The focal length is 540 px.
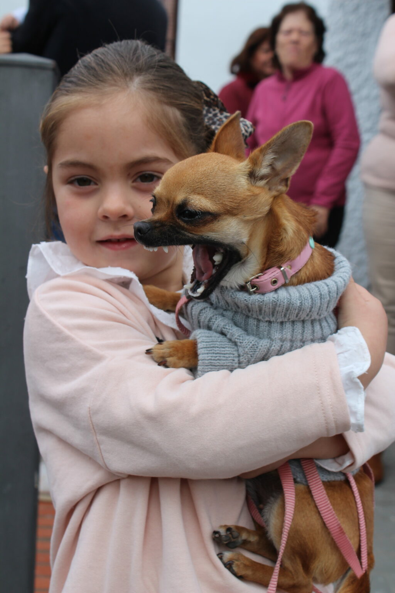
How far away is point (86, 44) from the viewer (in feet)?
7.70

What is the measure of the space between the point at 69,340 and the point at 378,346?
2.34ft

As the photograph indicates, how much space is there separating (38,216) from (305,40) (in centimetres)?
258

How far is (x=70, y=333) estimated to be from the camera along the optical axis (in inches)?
48.3

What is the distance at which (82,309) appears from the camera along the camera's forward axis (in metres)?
1.28

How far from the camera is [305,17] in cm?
367

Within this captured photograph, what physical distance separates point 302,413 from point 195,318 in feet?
1.32

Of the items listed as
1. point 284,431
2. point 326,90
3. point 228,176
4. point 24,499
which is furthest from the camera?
point 326,90

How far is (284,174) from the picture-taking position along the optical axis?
132 centimetres

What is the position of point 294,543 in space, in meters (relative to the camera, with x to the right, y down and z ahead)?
(0.24, 0.60, 1.31)

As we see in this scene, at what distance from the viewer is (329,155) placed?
358 centimetres

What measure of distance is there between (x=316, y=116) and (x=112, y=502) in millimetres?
2977

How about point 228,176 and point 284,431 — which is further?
point 228,176

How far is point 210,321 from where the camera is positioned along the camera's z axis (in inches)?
52.3

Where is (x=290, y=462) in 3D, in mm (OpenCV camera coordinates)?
(229, 410, 1336)

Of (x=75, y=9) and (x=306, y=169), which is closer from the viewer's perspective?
(x=75, y=9)

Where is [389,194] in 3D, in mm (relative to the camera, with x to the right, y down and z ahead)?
(1024, -544, 2889)

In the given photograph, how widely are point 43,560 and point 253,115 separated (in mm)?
3045

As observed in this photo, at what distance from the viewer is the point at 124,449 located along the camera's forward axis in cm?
113

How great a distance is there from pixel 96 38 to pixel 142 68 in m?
1.01

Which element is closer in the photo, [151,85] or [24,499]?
[151,85]

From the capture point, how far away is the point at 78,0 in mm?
2277

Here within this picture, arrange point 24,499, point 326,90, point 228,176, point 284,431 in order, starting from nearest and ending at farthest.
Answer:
point 284,431
point 228,176
point 24,499
point 326,90
